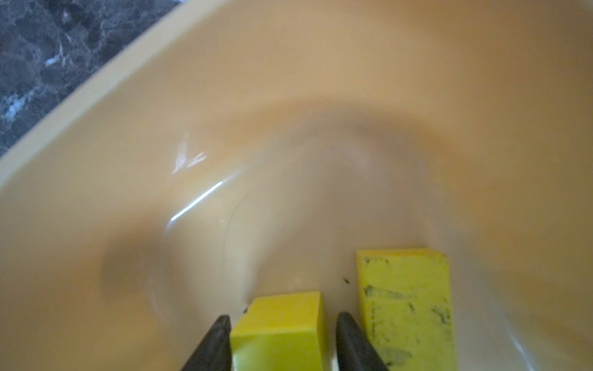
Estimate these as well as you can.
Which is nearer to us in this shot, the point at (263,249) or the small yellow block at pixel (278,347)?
The nearer one is the small yellow block at pixel (278,347).
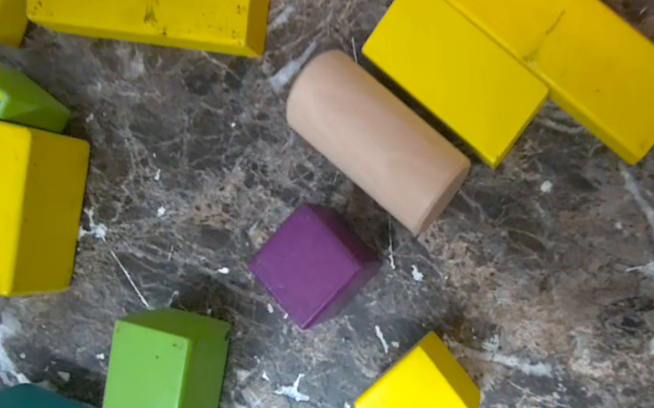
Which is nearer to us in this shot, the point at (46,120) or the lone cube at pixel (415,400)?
The nearer one is the lone cube at pixel (415,400).
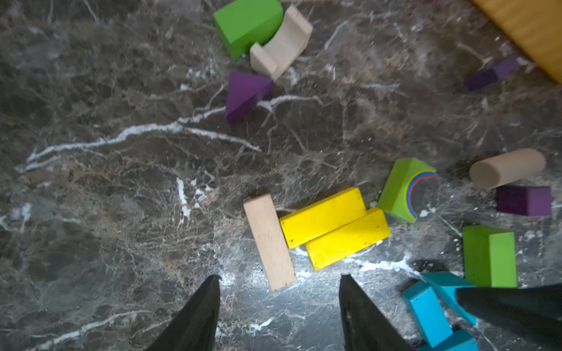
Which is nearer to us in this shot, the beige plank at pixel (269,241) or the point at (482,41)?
The nearer one is the beige plank at pixel (269,241).
